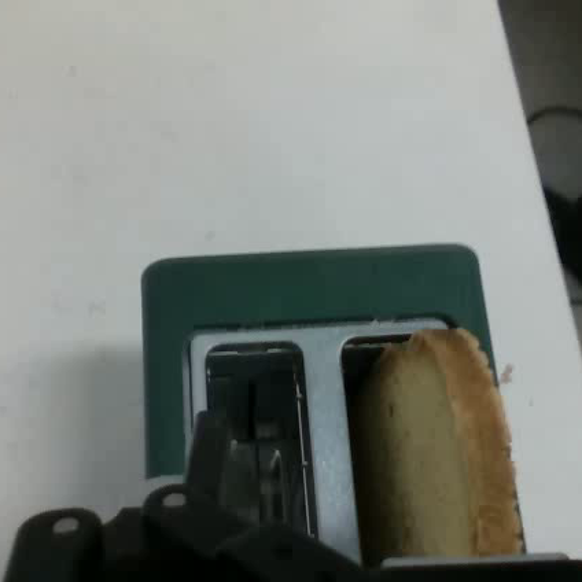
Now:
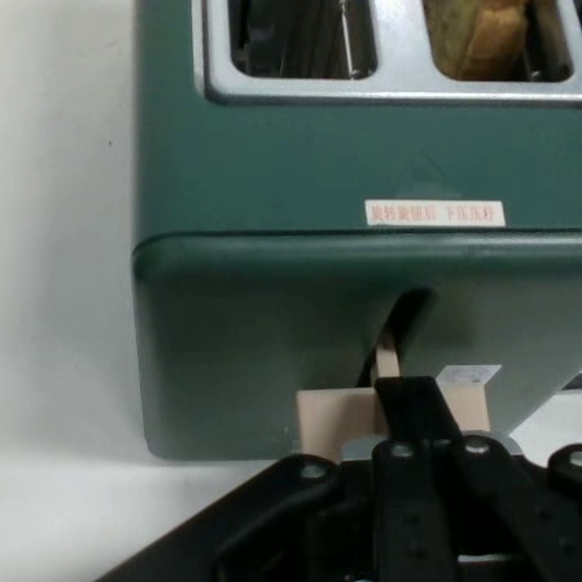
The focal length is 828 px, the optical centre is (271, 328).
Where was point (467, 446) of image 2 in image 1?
out of view
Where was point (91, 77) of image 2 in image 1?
[122, 432]
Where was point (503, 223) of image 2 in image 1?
out of view
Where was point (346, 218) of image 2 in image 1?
out of view
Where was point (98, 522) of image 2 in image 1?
out of view
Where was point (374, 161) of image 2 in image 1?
out of view
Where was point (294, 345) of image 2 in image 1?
out of view
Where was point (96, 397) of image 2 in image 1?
out of view
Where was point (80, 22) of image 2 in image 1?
[111, 373]
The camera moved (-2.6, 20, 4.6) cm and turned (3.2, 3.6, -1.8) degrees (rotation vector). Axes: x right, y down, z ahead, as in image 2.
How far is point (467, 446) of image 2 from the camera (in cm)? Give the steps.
Same point in image 1: out of view, so can't triangulate
Depth by eye ≈ 15.3 cm
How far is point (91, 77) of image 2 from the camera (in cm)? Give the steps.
Same point in image 1: (122, 432)
Lens distortion: small
Corrected for the turn = (122, 432) rotated by (-3.2, -3.6, 1.8) degrees = (62, 475)
Disparity in y = 475 − 77 = 398 px
Pixels from centre = 475 − 328 = 147 px
Depth = (focal length × move down − pixels from centre × move ahead) ÷ disparity = (828 × 20 − 147 × 4.6) ÷ 398 = (16560 − 676.2) ÷ 398 = 15883.8 ÷ 398 = 39.9 cm
